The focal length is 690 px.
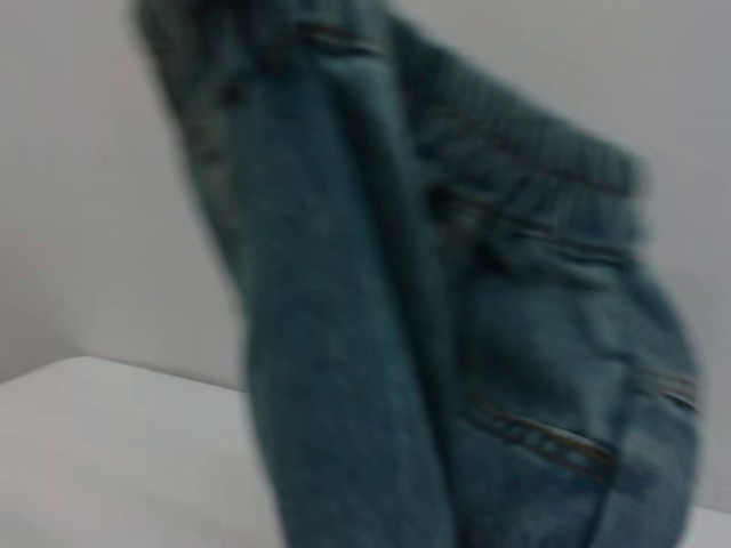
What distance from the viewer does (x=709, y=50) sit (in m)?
0.28

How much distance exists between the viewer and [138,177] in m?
0.47

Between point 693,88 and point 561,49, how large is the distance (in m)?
0.06

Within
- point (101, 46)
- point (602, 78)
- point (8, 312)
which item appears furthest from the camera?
point (8, 312)

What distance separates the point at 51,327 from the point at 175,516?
279 mm

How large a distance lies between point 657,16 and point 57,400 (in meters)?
0.50

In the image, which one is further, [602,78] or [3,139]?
[3,139]

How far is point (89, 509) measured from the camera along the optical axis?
409mm

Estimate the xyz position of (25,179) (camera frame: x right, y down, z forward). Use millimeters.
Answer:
(-256, -71, 515)

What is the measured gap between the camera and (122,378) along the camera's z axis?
0.58 metres

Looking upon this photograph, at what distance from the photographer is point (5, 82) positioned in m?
0.47

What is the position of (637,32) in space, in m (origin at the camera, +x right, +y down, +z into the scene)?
(0.109, -0.100, 0.287)

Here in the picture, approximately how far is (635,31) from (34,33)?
373 mm

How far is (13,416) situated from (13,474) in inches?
3.70

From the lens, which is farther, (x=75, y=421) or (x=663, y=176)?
(x=75, y=421)

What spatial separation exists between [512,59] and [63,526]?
13.70 inches

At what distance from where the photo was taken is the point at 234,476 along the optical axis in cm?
42.9

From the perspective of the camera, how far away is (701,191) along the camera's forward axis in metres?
0.30

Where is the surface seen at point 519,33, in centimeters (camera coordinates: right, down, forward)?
(6.4, -10.6, 30.5)

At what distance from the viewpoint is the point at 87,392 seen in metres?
0.57

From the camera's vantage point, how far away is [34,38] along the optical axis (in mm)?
456

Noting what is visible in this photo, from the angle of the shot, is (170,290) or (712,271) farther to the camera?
(170,290)

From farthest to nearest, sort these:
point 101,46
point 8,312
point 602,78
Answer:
point 8,312
point 101,46
point 602,78
